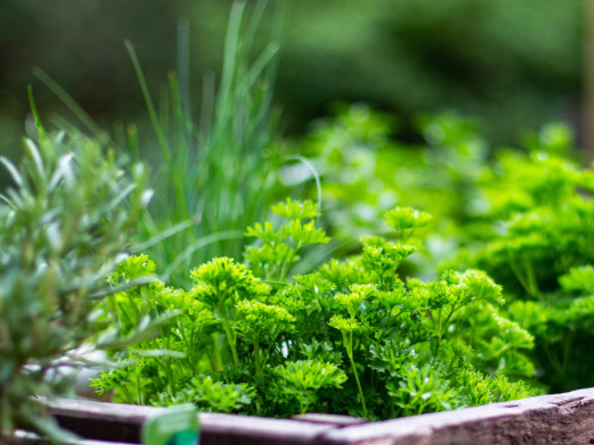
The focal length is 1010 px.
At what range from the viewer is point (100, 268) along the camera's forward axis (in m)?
0.78

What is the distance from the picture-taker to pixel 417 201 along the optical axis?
190 cm

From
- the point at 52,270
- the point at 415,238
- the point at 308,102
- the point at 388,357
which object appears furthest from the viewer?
the point at 308,102

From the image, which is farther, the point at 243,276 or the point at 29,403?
the point at 243,276

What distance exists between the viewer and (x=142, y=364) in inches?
39.7

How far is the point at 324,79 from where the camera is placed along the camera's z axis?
9206mm

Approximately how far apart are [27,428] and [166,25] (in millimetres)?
10052

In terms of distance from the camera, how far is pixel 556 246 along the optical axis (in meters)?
1.28

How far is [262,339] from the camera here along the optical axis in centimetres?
98

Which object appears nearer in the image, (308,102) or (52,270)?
(52,270)

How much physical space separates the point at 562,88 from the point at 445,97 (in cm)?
125

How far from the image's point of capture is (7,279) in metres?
0.72

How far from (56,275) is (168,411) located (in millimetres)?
139

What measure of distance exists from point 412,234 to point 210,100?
0.69 metres

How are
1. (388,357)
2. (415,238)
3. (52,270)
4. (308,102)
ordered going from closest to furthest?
(52,270) → (388,357) → (415,238) → (308,102)

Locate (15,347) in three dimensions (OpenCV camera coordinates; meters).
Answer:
(-0.19, 0.09, 0.71)

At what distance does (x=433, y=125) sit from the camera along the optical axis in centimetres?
222

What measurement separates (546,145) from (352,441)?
1092mm

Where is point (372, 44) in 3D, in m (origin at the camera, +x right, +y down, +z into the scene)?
(0.69, -1.61, 9.18)

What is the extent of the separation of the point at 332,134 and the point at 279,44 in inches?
20.9

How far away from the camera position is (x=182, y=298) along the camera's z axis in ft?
3.17

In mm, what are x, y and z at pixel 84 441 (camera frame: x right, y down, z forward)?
(-170, 177, 828)
